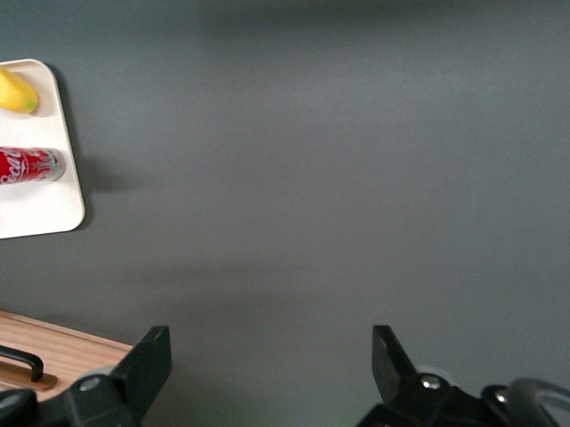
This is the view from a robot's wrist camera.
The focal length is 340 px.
the cabinet at (62, 356) distance to camera ... 53.0 centimetres.
the bottle at (26, 165) distance to camera ... 46.4 centimetres.
the point at (498, 270) distance to camera ... 55.8 centimetres.
the point at (382, 165) distance to camera ... 53.4 centimetres.
